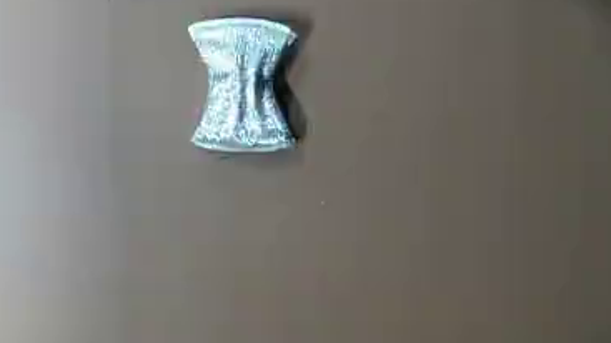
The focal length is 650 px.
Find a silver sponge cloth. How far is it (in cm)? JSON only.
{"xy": [240, 49], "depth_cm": 57.1}
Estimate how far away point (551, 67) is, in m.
0.588
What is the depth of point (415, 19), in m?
0.583
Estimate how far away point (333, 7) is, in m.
0.583
